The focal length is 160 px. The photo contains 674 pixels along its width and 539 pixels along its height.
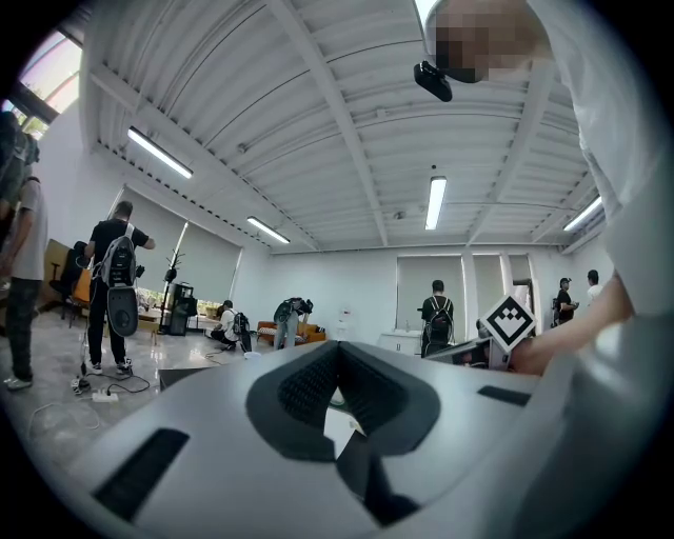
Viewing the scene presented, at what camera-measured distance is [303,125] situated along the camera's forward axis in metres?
1.36

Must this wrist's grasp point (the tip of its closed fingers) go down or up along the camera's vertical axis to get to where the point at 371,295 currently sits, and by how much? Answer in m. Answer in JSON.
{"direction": "down", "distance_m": 0.636}

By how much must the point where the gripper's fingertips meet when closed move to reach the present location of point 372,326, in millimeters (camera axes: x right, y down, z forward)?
(787, 1320, 3267)

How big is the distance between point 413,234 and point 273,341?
415.3cm

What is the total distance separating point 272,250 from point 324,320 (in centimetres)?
298.4

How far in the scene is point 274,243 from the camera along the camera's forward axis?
4821 mm

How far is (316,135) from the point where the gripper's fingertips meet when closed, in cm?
205.1

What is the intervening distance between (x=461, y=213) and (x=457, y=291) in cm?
170.0

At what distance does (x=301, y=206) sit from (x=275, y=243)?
2389 mm

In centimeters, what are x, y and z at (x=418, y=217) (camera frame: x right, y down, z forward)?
(150.8, -89.0, 267.8)

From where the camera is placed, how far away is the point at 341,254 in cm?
417.7

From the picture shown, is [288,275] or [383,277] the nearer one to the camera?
[383,277]

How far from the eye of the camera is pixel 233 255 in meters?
4.09

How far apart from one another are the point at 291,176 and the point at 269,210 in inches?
35.88

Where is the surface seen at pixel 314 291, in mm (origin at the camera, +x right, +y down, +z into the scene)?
(-587, 672, 4122)

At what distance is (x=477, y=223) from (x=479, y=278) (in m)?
1.31

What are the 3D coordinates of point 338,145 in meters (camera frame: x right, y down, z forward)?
(0.022, -1.392, 1.591)

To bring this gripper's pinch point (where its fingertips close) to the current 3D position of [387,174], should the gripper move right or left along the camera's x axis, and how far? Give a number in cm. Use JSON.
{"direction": "right", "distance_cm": 66.6}

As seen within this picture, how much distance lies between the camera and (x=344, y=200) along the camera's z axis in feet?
8.37

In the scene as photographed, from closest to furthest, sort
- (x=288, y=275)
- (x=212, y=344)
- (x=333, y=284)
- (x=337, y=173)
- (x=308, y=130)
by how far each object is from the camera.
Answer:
(x=308, y=130)
(x=337, y=173)
(x=212, y=344)
(x=333, y=284)
(x=288, y=275)

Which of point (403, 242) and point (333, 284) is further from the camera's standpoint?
point (333, 284)

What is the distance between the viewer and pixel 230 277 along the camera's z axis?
400.3cm

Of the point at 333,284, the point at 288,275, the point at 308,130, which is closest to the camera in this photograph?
the point at 308,130

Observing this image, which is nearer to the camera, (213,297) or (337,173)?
(337,173)

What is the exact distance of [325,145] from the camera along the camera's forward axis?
160.6 centimetres

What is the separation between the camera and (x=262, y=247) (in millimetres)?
4901

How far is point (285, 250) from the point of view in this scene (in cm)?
482.5
